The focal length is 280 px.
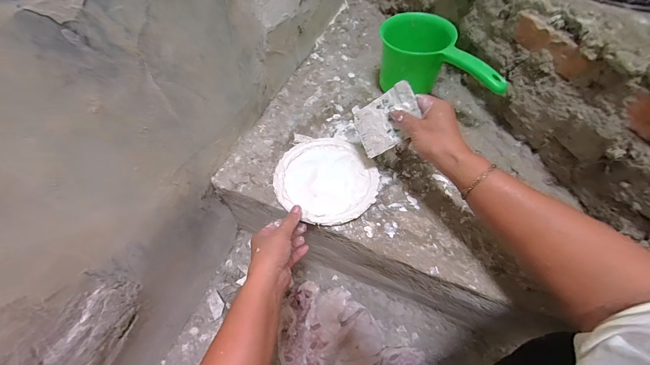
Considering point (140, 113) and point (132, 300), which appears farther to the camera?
point (132, 300)

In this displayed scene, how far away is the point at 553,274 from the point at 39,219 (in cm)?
51.1

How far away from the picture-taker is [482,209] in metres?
0.330

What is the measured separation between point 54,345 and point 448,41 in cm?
72.1

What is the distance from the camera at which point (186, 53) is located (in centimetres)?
35.1

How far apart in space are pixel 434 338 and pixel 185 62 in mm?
640

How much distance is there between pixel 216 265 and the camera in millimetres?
617

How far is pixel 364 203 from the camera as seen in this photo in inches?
17.70

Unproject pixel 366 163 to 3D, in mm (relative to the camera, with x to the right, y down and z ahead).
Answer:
(75, -35, 502)

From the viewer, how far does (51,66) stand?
23.7 cm

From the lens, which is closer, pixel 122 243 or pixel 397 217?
pixel 122 243

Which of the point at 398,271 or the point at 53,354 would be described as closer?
the point at 53,354

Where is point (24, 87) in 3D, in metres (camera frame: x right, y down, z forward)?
(-0.246, -0.078, 0.226)

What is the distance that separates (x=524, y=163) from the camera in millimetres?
470

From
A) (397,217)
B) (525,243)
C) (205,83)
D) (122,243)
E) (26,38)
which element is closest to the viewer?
(26,38)

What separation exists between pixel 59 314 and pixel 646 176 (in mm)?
701

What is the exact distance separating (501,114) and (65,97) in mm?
609

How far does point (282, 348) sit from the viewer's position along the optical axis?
0.541 m

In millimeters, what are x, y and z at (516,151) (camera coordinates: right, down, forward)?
(331, -54, 477)

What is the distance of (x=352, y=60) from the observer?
67.5cm

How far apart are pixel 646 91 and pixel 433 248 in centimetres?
30.2

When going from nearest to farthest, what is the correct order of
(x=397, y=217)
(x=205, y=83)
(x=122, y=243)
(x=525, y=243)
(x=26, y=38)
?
(x=26, y=38), (x=525, y=243), (x=122, y=243), (x=205, y=83), (x=397, y=217)

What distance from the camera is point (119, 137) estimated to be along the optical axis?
1.017 ft
